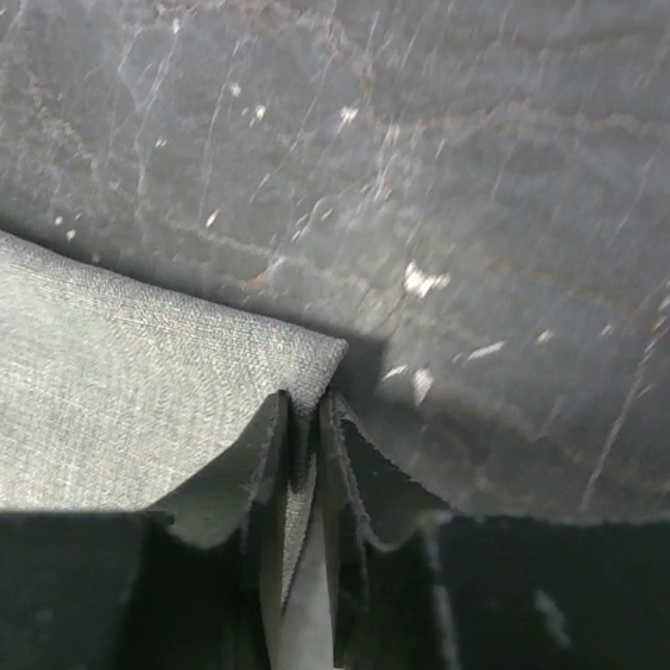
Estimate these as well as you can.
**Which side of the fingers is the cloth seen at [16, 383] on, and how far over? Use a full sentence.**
Lining my fingers up with the cloth takes a sideways move of 98 millimeters to the left.

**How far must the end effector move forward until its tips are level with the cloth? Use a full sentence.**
In the pointing direction, the distance still to close between the jaws and the cloth is 35 millimeters.

